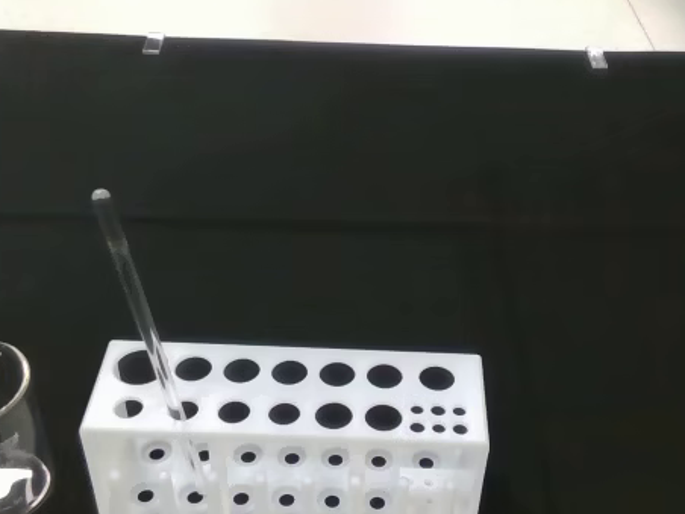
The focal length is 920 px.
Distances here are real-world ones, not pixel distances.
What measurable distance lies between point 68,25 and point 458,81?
1913mm

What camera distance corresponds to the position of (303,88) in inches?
38.93

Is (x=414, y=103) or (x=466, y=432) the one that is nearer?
(x=466, y=432)

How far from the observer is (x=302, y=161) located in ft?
2.901

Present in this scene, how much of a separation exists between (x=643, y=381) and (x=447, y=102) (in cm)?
41.1

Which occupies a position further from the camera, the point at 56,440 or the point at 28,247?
the point at 28,247

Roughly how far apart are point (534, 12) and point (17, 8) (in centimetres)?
150.7

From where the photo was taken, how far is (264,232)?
31.41 inches

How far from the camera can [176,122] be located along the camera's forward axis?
93.0cm

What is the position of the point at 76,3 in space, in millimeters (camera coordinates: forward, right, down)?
(2744, -761, -728)

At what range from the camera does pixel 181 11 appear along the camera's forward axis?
107.83 inches

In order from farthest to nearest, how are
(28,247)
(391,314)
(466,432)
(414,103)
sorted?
(414,103), (28,247), (391,314), (466,432)

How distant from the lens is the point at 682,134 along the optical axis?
93.8cm

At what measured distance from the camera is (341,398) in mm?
539

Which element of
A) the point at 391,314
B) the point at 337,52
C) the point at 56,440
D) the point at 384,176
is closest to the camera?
the point at 56,440

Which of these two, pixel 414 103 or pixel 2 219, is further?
pixel 414 103

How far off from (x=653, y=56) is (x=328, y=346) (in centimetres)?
60.7

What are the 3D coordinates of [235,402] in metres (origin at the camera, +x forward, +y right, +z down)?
(0.538, -0.062, 0.084)

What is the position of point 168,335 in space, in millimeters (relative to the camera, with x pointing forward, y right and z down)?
(701, -129, 59)

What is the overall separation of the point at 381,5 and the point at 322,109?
197.9 cm

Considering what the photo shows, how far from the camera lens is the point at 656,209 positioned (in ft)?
2.743

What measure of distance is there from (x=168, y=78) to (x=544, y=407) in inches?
22.06

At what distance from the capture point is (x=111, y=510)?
1.849ft
